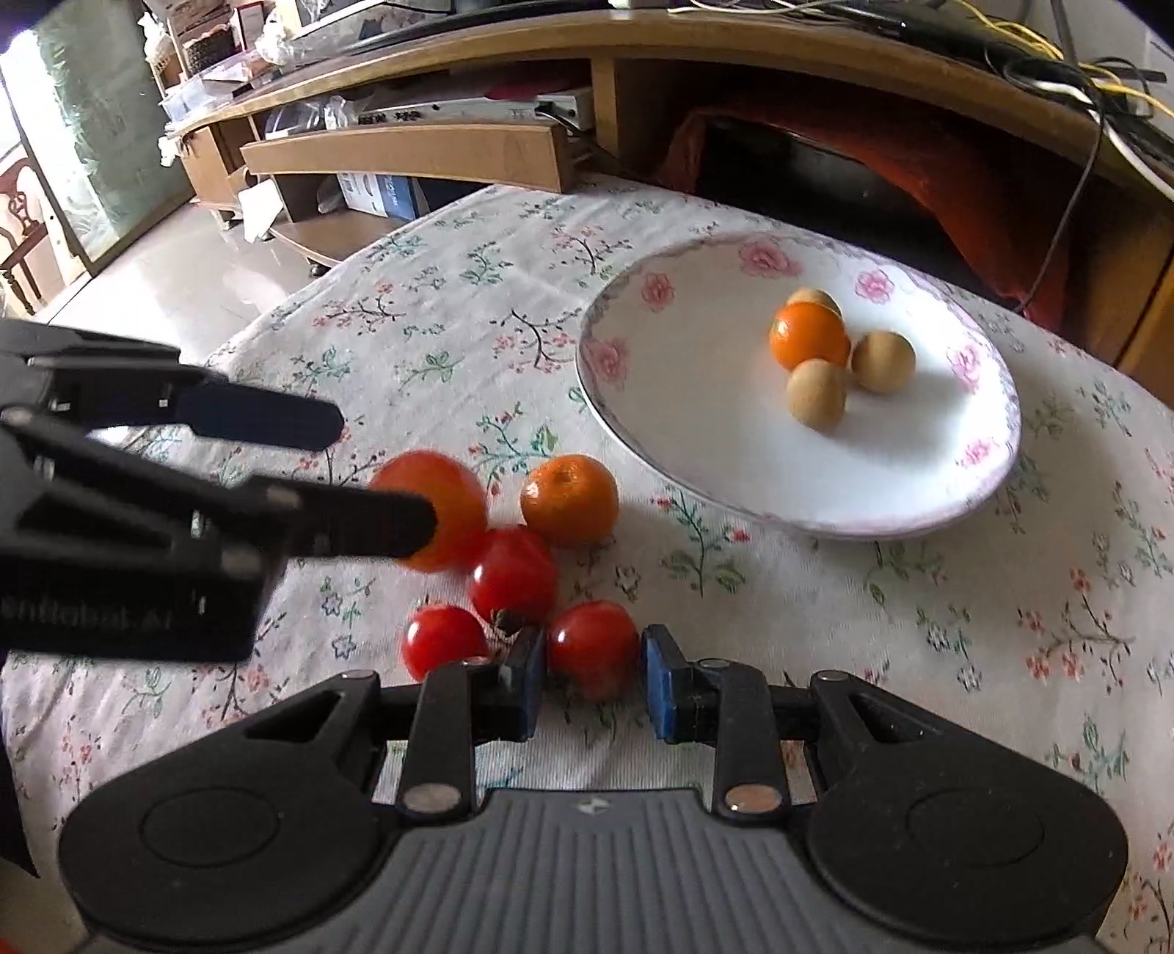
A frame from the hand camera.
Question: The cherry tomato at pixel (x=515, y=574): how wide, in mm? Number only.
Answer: 27

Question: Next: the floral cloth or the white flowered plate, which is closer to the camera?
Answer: floral cloth

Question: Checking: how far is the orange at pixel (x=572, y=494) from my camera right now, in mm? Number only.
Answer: 181

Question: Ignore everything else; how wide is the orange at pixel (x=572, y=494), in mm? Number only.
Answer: 33

